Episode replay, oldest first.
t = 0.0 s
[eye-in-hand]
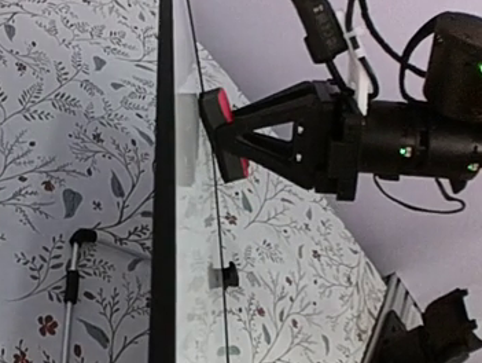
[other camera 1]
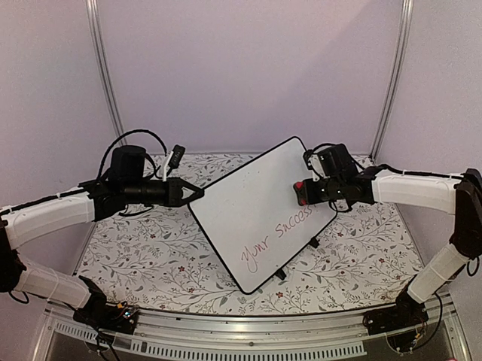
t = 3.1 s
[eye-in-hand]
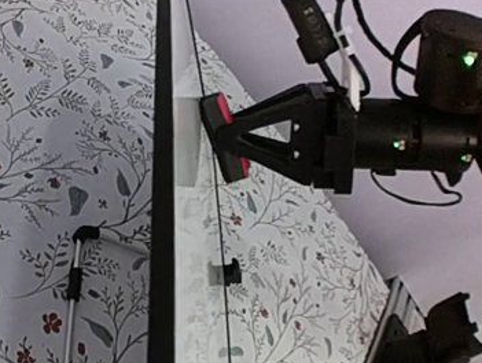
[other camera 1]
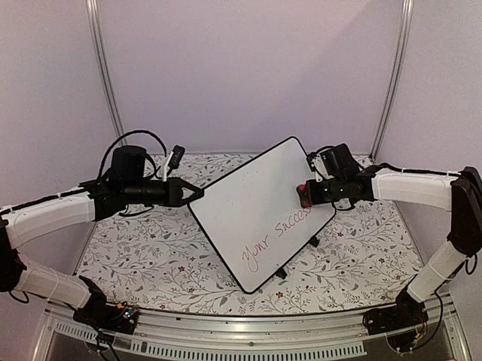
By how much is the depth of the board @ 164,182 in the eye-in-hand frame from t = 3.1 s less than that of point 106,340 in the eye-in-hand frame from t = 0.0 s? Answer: 20.7 centimetres
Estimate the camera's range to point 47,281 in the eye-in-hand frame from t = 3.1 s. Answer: roughly 32.2 centimetres
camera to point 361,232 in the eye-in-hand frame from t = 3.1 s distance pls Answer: roughly 82.8 centimetres
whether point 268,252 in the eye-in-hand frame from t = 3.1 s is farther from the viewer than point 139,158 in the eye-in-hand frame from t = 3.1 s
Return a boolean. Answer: true
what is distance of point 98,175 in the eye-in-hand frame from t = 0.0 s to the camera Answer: roughly 43.2 centimetres
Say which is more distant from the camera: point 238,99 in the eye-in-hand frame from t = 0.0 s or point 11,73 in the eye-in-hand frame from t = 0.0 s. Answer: point 238,99 in the eye-in-hand frame from t = 0.0 s
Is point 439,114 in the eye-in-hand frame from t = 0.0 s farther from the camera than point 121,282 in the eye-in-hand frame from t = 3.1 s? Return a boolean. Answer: false
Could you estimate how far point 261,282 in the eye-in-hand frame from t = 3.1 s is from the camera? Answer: roughly 51.3 centimetres
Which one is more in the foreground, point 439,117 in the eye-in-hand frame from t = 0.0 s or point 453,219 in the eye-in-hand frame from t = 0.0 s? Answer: point 439,117 in the eye-in-hand frame from t = 0.0 s
